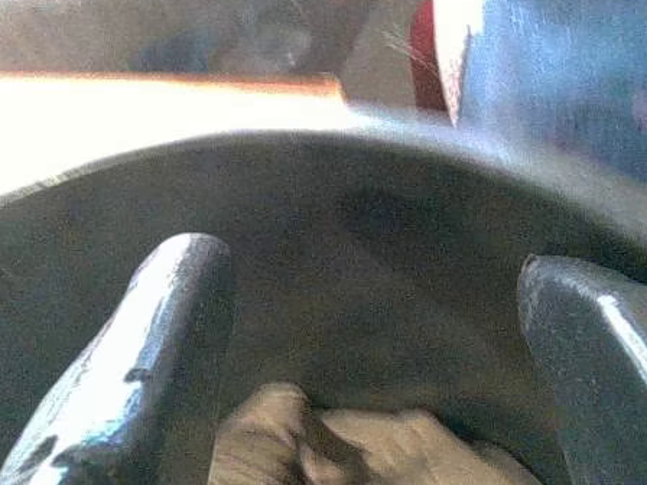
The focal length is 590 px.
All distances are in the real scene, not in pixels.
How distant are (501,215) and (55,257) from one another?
12.2cm

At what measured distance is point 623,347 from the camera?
2.76 inches

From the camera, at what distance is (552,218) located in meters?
0.10

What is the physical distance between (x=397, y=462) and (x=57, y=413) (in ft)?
0.57

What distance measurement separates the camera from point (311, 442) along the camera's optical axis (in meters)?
0.22

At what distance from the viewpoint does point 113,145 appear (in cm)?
15.5

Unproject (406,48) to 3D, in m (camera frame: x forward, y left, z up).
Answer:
(0.387, -0.056, 0.131)

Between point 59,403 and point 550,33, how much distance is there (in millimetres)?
243

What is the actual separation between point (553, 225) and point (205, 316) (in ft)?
0.21

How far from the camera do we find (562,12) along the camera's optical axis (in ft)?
0.76

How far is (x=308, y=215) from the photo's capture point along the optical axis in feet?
0.51

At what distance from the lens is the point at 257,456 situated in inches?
8.65

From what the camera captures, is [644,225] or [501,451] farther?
[501,451]

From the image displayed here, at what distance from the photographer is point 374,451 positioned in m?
0.22

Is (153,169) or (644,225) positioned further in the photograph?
(153,169)

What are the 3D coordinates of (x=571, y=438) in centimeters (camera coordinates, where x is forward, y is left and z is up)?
(8.6, -3.6, -2.8)

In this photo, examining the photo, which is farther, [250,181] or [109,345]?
[250,181]
